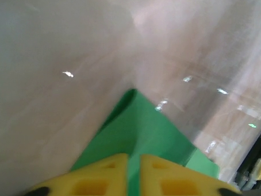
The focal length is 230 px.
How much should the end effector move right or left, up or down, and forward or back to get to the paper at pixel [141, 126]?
Right: 0.3 cm / up: 1.6 cm / forward: 0.4 cm
